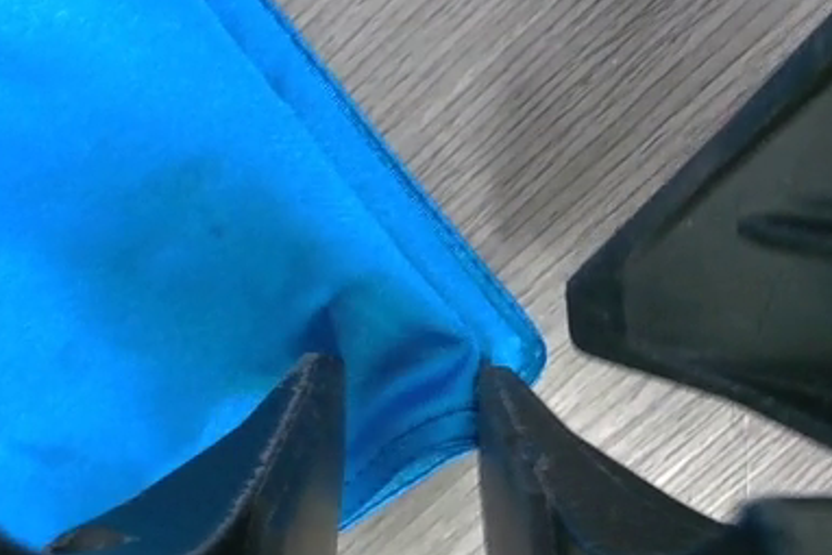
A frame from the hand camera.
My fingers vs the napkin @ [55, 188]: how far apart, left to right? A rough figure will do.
For the napkin @ [55, 188]: 6 cm to the left.

